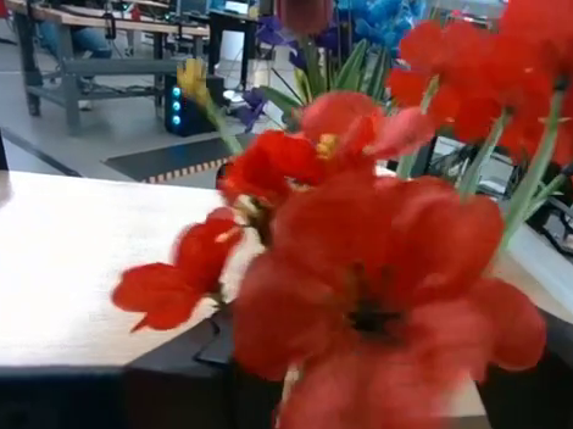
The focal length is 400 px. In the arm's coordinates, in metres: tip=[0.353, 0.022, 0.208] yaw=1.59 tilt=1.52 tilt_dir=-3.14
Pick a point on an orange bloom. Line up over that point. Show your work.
Orange bloom: pixel (368, 305)
Spot straight below the gripper: below the image
Error right in the image ≈ -0.011 m
Error up in the image ≈ -0.038 m, after correcting for the viewing angle (in raw pixels, the point is above the landing spot)
Image right, in the arm's axes = (cos(yaw), sin(yaw)) = (cos(1.59), sin(1.59)) = (-0.019, 1.000)
Image up, in the arm's axes = (-sin(yaw), cos(yaw)) = (-1.000, -0.019)
Move = error right * image right + error up * image up = -0.011 * (-0.019, 1.000) + (-0.038) * (-1.000, -0.019) = (0.038, -0.010) m
Goal = tip + move = (0.353, 0.022) + (0.038, -0.010) = (0.391, 0.012) m
Length of the move = sqrt(0.038^2 + (-0.010)^2) = 0.039 m
Lined up before the move (within 0.02 m)? 0.039 >= 0.02, so no
